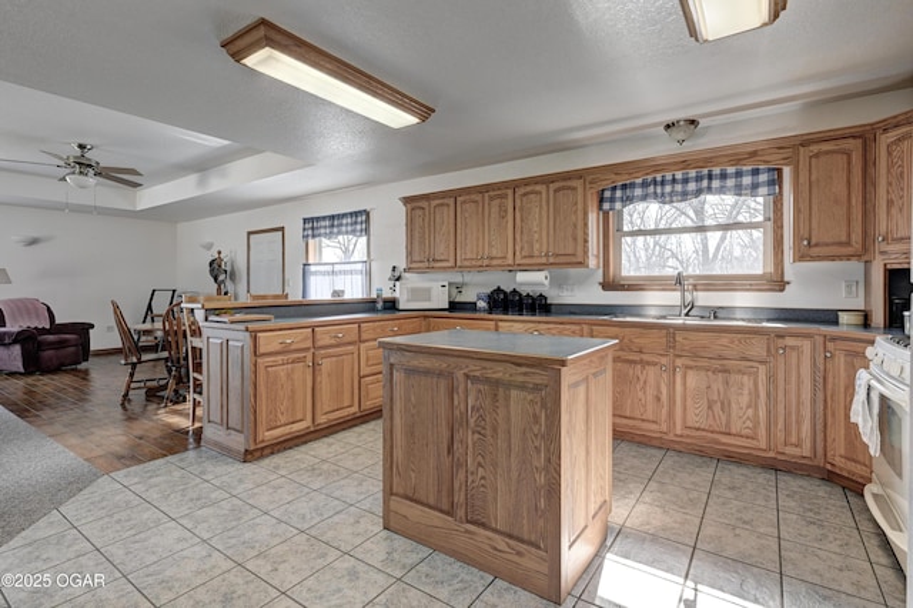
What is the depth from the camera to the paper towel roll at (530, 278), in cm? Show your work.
Opposite edges: (515, 278), (549, 278)
Actual size across the line of sight: about 32.0 cm
Apparent size = 549 - 515 = 34 px
Focal length: about 450 px
Distance = focal length * actual size / apparent size = 450 * 32.0 / 34 = 423.5 cm
